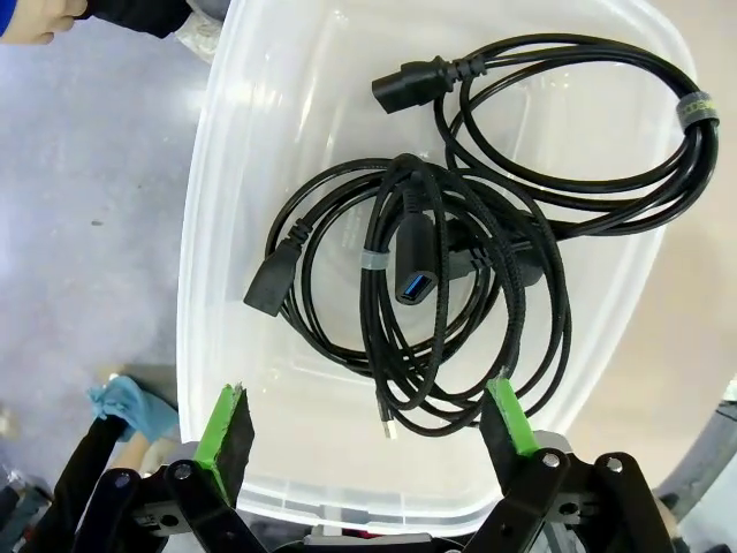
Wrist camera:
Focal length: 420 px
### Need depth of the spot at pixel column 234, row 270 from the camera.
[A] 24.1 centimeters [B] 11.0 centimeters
[A]

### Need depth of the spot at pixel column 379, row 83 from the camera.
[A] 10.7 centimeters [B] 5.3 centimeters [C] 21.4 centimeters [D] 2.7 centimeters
[C]

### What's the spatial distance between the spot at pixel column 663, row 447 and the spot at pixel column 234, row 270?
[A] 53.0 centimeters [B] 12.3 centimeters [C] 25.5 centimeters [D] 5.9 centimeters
[A]

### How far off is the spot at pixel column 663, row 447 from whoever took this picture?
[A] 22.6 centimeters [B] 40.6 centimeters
[B]

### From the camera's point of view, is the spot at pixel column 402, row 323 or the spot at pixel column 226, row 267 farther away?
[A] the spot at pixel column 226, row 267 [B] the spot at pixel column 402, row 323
[B]

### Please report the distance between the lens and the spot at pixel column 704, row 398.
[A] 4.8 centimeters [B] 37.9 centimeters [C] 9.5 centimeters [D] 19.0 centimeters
[B]

